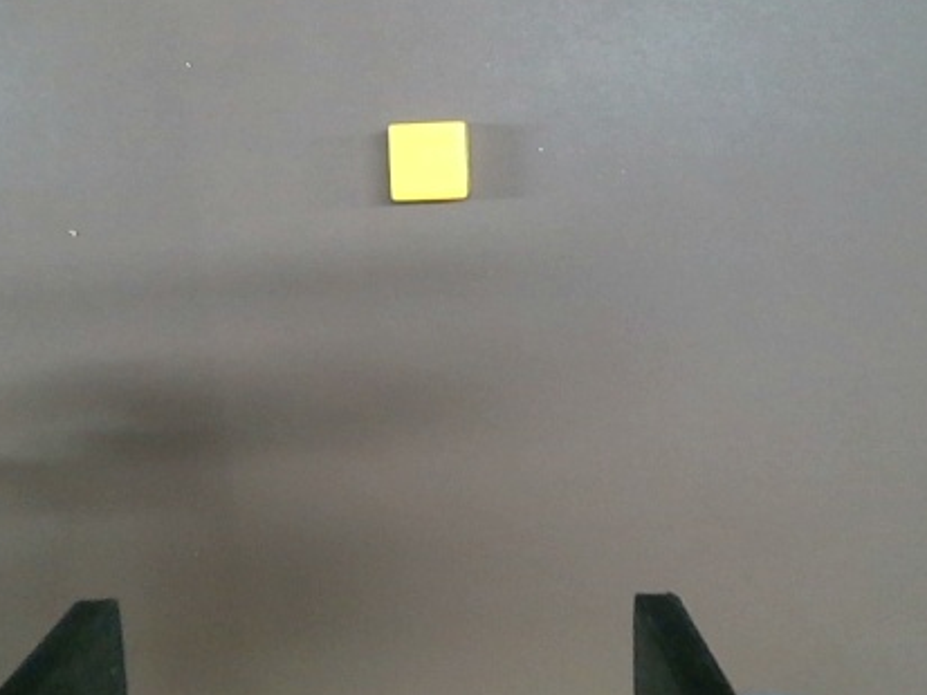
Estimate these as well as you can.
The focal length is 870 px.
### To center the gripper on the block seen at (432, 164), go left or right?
Right

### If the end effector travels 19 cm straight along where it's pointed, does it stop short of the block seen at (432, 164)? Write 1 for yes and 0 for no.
1

